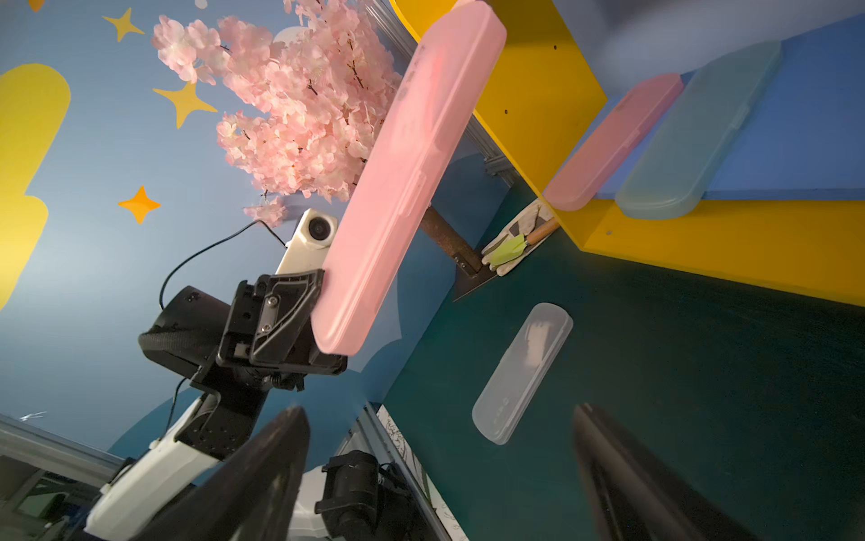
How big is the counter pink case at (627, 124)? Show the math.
True size ≈ 22.7 cm
Edges: (555, 208), (671, 73)
Size in the image = √((671 - 555)² + (208 - 73)²) = 178 px
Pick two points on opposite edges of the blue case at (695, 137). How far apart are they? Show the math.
True size ≈ 22.6 cm
Edges: (644, 218), (755, 45)
Size in the image = √((755 - 644)² + (218 - 45)²) = 206 px
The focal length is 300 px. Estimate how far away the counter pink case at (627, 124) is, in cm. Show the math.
Distance from the camera = focal length × true size / size in the image = 300 × 22.7 / 178 = 38.3 cm
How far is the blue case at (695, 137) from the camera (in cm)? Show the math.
Distance from the camera = focal length × true size / size in the image = 300 × 22.6 / 206 = 32.9 cm
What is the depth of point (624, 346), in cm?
39.5
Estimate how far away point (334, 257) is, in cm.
21.9
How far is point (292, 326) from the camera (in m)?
0.223
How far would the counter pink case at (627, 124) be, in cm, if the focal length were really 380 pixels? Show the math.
Distance from the camera = focal length × true size / size in the image = 380 × 22.7 / 178 = 48.5 cm
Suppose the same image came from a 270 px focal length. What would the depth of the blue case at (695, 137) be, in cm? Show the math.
Distance from the camera = focal length × true size / size in the image = 270 × 22.6 / 206 = 29.6 cm
